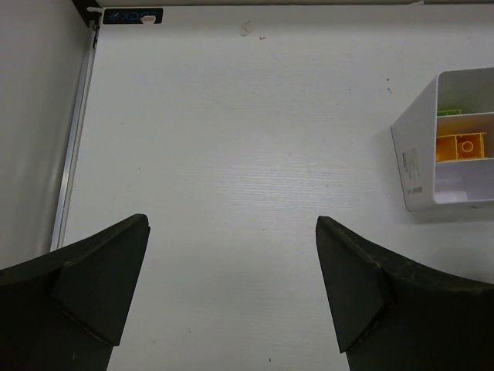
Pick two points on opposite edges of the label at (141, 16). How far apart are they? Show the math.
Actual size ≈ 11.1 cm
Edges: (103, 16), (162, 16)
Size in pixels = 162 − 103 = 59 px
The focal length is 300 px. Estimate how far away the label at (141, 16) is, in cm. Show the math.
Depth = focal length × actual size ÷ size in pixels = 300 × 11.1 ÷ 59 = 56.4 cm
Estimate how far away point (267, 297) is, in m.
0.426
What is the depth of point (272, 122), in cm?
48.8
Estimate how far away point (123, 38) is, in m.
0.540
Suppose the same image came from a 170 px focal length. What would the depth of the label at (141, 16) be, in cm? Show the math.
Depth = focal length × actual size ÷ size in pixels = 170 × 11.1 ÷ 59 = 32.0 cm
